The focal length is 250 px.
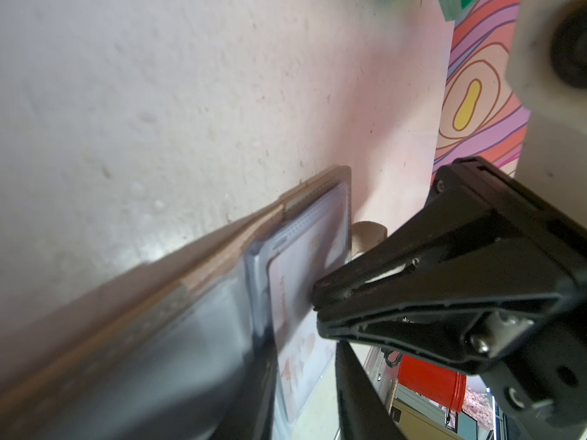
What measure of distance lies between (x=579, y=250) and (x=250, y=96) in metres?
0.123

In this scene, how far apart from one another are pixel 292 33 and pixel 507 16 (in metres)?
0.602

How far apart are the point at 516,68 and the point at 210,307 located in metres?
0.108

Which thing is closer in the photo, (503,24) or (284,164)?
(284,164)

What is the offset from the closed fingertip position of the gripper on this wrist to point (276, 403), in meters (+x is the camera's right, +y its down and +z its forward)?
(-0.011, 0.022, 0.010)

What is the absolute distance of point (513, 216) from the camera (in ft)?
0.299

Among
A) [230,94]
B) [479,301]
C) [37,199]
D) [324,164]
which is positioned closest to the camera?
[37,199]

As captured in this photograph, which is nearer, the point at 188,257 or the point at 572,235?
the point at 188,257

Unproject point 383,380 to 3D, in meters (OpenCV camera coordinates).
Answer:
(0.149, 0.248, 0.402)

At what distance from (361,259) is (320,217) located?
2.4cm

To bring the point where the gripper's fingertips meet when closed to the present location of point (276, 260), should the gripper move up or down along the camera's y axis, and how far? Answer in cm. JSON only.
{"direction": "up", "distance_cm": 3.7}

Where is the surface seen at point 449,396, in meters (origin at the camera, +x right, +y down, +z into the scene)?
(0.392, 0.415, 0.603)

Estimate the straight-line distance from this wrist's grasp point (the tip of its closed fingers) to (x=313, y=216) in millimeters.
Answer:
52

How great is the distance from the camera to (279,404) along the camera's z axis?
107 millimetres

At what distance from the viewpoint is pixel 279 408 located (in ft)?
0.356

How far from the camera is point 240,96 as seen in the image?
0.063 metres

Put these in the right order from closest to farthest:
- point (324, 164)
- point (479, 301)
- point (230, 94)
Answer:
point (230, 94)
point (479, 301)
point (324, 164)

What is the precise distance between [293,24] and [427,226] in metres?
0.086

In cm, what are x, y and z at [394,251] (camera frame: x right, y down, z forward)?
(4.2, 1.2, 10.1)

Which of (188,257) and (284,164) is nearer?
(188,257)

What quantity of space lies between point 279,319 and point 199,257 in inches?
1.71

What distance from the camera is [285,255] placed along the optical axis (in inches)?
3.56

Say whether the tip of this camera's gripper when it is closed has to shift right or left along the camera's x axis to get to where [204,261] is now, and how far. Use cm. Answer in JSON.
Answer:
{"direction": "left", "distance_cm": 2.7}

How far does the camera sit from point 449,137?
54.2cm

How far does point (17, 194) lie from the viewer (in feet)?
0.123

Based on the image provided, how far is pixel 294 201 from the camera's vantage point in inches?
3.80

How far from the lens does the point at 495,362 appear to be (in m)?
0.101
